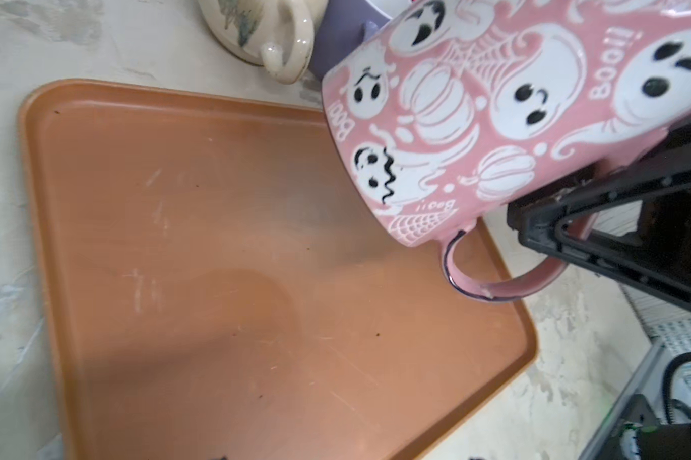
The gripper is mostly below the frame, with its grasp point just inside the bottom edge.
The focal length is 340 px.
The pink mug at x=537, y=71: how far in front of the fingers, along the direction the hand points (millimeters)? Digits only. 52
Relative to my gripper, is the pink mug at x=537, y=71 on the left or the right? right
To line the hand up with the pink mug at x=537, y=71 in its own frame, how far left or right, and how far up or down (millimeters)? 59 right, then 88 up
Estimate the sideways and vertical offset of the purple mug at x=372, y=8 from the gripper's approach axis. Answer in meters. 0.026 right, then 0.133 up
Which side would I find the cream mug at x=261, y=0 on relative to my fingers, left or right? left
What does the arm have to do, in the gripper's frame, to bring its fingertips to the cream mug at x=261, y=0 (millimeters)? 58 left, then 131 up, then 233 forward
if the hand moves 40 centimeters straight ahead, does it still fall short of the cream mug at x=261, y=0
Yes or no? No
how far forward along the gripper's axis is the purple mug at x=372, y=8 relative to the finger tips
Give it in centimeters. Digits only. 28.3
